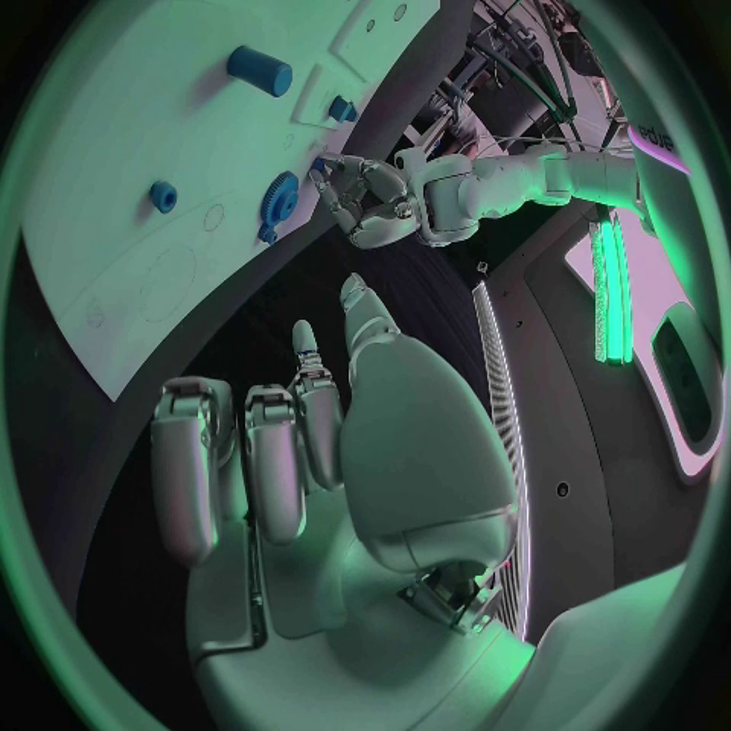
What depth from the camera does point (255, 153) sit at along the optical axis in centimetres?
13.5

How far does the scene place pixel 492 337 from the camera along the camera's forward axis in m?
2.226

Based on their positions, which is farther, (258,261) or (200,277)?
(258,261)

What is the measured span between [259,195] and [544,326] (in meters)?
2.686

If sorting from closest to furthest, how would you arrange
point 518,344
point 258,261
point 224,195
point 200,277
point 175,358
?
point 224,195 → point 200,277 → point 175,358 → point 258,261 → point 518,344

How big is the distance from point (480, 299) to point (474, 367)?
4.021 ft

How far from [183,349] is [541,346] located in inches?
105.27

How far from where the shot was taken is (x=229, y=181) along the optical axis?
0.433 ft

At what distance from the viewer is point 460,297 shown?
2.188m

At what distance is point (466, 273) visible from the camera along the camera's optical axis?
2.582 meters

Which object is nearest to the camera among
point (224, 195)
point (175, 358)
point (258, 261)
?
point (224, 195)

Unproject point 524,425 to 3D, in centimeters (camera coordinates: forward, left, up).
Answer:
(162.2, -163.4, -48.3)

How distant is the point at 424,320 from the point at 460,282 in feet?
4.899

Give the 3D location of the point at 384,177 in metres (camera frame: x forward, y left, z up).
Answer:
(0.216, -0.031, 0.187)

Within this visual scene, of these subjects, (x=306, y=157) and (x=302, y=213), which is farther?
(x=302, y=213)

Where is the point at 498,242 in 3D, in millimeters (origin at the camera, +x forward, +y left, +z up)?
(2307, -1949, 1370)

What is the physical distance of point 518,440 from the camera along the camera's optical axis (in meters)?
1.586

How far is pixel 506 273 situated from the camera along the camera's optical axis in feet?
7.717

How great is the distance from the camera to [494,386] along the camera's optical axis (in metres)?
1.998

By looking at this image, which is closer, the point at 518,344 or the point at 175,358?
the point at 175,358

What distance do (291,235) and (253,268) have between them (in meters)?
0.110

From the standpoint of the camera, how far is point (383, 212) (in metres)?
0.233

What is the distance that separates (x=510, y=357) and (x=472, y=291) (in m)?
1.095
